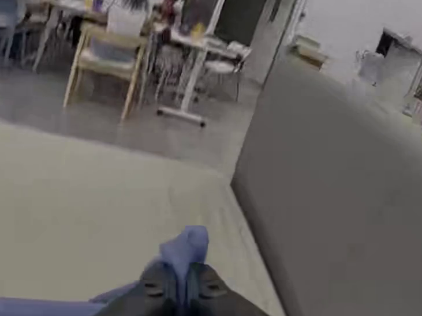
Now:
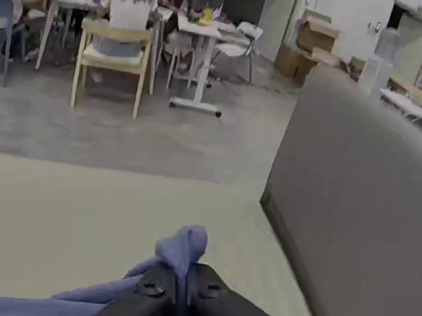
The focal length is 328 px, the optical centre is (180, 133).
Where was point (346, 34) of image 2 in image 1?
[334, 59]
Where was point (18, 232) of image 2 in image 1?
[12, 177]
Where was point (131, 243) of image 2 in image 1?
[110, 196]
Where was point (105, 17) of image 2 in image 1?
[103, 24]
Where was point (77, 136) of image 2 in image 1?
[68, 130]
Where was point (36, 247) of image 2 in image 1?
[26, 189]
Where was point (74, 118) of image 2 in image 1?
[66, 116]
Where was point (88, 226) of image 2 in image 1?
[73, 180]
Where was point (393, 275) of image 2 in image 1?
[337, 217]
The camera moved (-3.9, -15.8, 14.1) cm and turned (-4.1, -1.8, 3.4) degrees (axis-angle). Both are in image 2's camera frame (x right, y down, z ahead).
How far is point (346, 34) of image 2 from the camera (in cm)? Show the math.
Same point in image 1: (334, 59)
Lens distortion: too large to triangulate
Depth ~ 599.1 cm
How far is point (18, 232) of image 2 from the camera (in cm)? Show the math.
Same point in image 1: (12, 177)
Lens distortion: too large to triangulate
Depth ~ 74.4 cm
